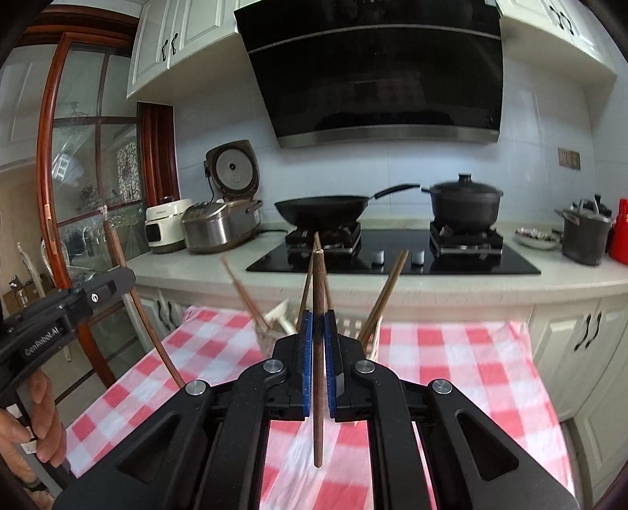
> Of the spot at [280, 79] and the spot at [234, 158], which lies nearer to the camera?
The spot at [280, 79].
> Which object has the greater depth, the spot at [456, 326] or the spot at [300, 111]?
The spot at [300, 111].
> depth from camera for the spot at [140, 340]
Give it in millimeters.
951 millimetres.
> How far does the camera sit from the spot at [507, 282]? Give it in millimeters.
421 millimetres.
